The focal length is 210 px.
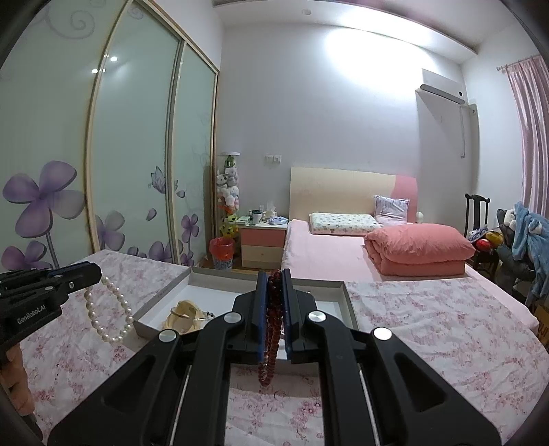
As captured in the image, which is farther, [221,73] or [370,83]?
[221,73]

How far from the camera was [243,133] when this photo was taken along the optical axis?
7.292 feet

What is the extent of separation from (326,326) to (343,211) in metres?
2.239

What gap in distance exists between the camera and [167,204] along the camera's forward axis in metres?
1.545

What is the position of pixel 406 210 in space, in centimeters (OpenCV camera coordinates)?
(145.0, -13.8, 200.1)

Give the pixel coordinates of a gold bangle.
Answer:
[184,314]

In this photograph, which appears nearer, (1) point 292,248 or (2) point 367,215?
(1) point 292,248

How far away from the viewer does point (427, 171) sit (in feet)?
6.624

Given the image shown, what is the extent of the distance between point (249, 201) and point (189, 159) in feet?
2.746

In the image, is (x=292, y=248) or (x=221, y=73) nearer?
(x=292, y=248)

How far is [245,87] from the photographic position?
6.890 ft

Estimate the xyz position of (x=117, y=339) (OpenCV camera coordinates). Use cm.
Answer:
(-23.9, 17.8, 21.9)

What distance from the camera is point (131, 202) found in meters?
1.127

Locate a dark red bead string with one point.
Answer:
[271,329]

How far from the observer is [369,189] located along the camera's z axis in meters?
2.105

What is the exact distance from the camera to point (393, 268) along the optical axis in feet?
3.507

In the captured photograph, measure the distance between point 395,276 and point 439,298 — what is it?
0.823m

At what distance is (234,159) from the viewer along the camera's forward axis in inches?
85.39

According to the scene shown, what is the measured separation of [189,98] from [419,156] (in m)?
2.569
